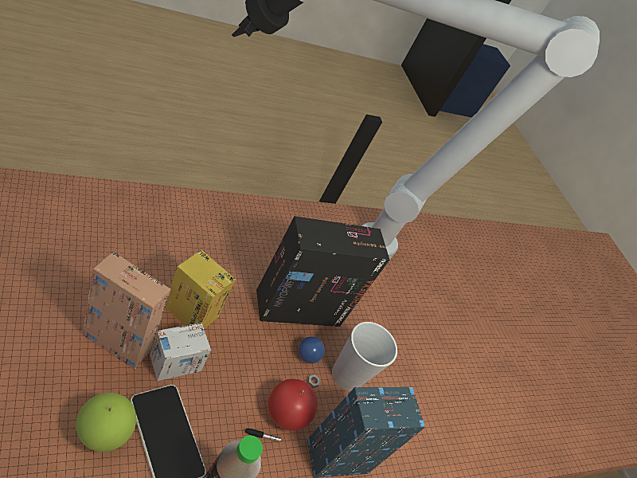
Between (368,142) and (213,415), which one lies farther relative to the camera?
(368,142)

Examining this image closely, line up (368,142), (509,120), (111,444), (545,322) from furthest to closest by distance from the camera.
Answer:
(368,142), (545,322), (509,120), (111,444)

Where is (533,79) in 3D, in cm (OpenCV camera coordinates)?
(34.3, -25.5, 88.2)

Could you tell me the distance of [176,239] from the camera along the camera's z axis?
1.046 metres

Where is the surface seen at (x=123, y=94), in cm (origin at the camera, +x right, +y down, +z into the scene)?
(-92.3, -68.2, 260.7)

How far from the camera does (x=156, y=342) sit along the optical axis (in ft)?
2.746

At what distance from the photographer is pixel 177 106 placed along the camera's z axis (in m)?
2.702

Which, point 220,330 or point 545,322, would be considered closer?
point 220,330

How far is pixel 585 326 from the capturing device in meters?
1.351

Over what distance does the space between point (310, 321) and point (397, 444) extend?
300mm

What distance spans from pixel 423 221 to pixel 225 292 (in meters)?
0.646

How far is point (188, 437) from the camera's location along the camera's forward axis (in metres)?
0.806

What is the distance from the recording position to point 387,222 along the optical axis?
1.156 m

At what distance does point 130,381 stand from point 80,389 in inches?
2.72

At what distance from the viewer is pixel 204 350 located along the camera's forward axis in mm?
837

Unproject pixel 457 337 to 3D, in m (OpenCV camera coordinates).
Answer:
(0.292, 0.206, 1.159)

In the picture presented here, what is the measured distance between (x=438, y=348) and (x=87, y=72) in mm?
2246

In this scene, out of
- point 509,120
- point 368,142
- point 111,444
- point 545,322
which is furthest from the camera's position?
point 368,142

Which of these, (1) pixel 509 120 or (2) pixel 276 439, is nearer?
(2) pixel 276 439

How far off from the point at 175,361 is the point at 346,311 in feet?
1.090

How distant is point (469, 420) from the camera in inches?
40.56

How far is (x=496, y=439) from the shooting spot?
1025mm

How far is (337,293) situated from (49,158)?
169.4 centimetres
